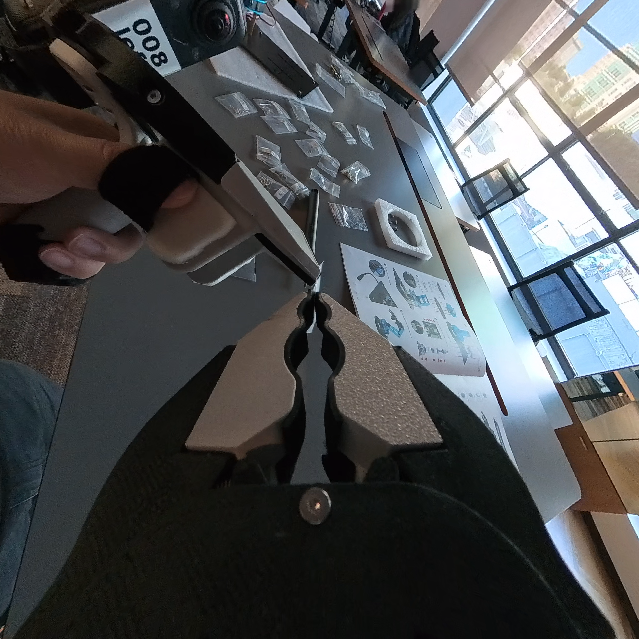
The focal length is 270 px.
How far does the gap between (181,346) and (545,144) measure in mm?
4553

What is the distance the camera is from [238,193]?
0.122 metres

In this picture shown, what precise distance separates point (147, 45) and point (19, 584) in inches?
11.79

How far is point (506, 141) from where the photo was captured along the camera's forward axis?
11.622 ft

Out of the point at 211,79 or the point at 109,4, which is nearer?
the point at 109,4

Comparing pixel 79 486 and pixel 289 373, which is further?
pixel 79 486

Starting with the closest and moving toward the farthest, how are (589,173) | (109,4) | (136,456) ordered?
1. (136,456)
2. (109,4)
3. (589,173)

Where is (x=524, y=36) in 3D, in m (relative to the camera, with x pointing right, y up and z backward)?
(2.613, 3.604, -3.414)

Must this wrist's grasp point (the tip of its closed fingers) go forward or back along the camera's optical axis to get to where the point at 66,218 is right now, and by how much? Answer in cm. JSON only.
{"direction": "back", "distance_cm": 2.4}

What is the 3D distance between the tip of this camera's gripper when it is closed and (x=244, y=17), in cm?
17.0

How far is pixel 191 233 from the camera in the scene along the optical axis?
0.126 m

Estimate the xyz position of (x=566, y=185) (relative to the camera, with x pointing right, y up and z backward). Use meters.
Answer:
(2.735, 1.477, -2.963)

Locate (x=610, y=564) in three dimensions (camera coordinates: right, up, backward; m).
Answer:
(2.495, -2.101, -2.295)

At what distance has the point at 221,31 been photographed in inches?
6.17

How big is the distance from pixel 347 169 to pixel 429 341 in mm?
371

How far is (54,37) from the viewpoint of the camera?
0.119 metres

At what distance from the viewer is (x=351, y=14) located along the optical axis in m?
2.677

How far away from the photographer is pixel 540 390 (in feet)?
4.984

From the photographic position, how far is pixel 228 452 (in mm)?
63

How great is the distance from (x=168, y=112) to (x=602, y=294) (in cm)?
381.7

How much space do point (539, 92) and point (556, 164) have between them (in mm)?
1027

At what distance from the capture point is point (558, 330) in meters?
1.992

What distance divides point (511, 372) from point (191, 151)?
2.129ft

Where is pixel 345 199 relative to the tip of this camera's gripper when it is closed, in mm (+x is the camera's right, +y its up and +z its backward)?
(50, 208, -340)

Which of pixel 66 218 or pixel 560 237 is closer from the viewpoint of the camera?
pixel 66 218

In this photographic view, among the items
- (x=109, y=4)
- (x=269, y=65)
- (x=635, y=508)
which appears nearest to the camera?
(x=109, y=4)

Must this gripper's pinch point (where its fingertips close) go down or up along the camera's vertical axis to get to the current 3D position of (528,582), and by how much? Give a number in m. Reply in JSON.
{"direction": "down", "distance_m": 0.054}
